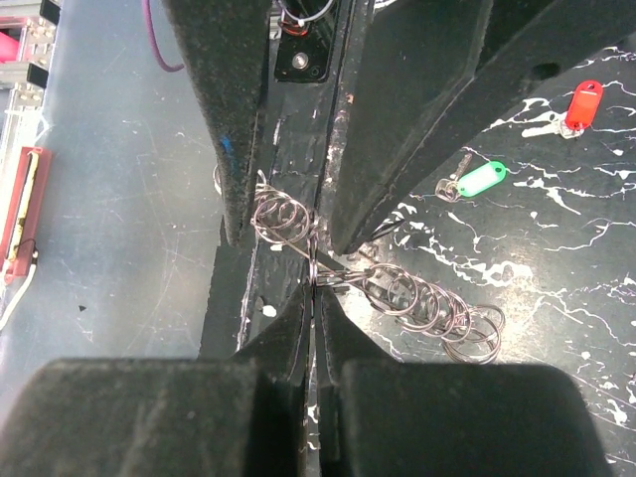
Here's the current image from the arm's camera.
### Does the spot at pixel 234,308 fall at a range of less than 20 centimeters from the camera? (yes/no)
no

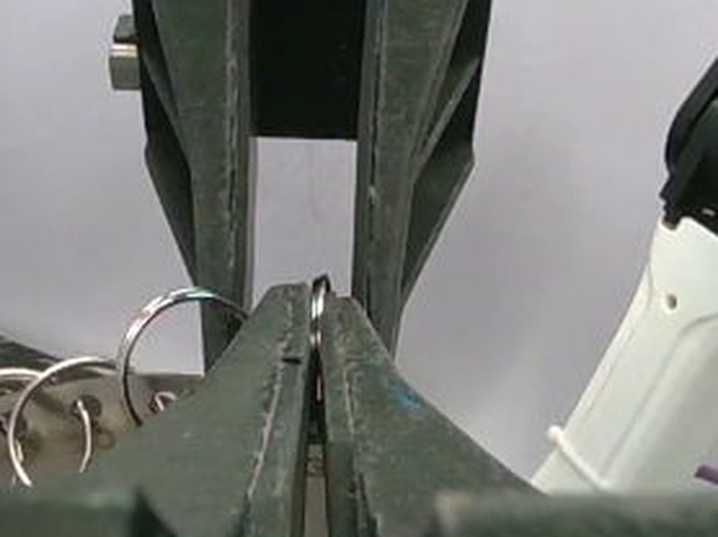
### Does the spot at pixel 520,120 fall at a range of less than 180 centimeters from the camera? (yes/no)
yes

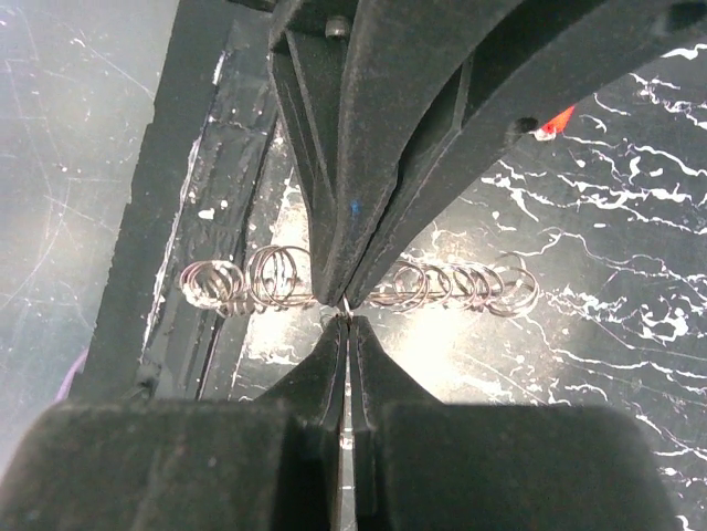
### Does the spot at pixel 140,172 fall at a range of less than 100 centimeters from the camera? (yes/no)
yes

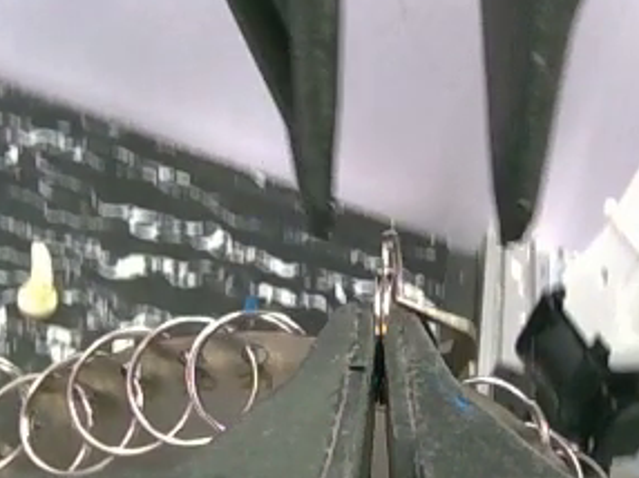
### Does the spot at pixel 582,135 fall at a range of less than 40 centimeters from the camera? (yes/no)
no

